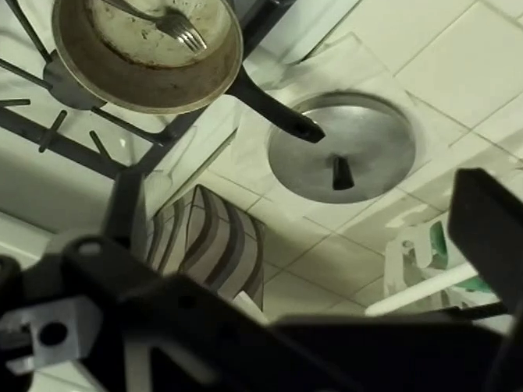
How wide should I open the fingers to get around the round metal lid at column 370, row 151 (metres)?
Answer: 0.156
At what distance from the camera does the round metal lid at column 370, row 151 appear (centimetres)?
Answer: 60.0
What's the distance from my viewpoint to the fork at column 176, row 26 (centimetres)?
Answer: 52.3
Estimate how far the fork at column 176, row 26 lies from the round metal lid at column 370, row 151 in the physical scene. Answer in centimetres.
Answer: 24.5
